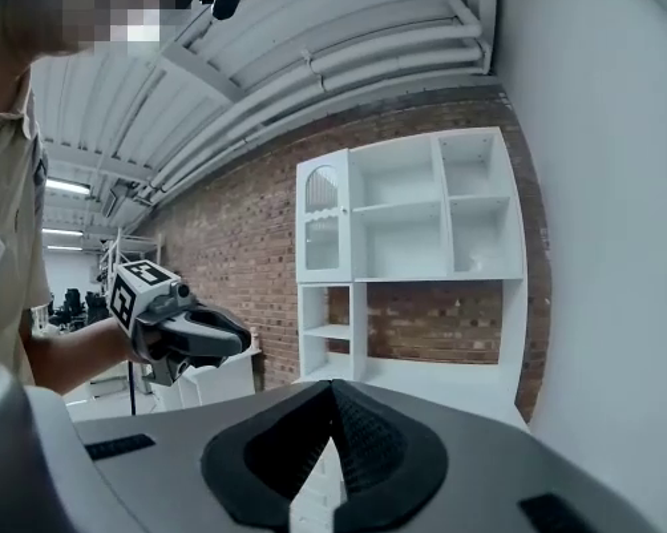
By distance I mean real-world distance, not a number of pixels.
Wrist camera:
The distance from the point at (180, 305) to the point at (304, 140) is 164.2 centimetres.
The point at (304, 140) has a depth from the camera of 147.7 centimetres.
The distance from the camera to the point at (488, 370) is 77.4 centimetres.
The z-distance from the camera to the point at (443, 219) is 76.1 centimetres.
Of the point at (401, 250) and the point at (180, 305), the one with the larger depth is the point at (401, 250).
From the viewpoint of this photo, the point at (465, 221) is 90.0 centimetres away.
